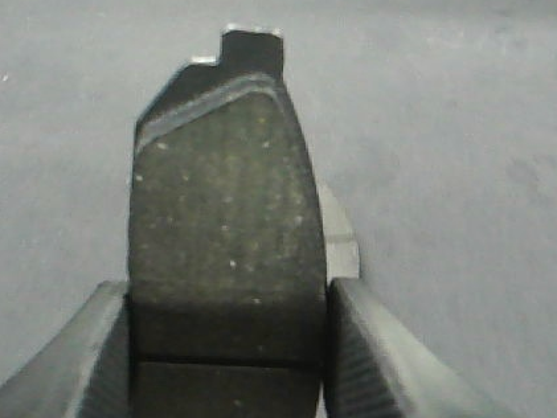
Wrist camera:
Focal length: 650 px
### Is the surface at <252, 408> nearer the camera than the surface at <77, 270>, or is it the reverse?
surface at <252, 408>

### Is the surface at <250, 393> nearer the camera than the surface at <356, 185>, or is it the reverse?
surface at <250, 393>

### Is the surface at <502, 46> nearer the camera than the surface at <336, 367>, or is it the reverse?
surface at <336, 367>

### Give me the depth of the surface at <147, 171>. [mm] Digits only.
102

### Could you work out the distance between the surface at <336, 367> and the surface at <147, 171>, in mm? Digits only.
45

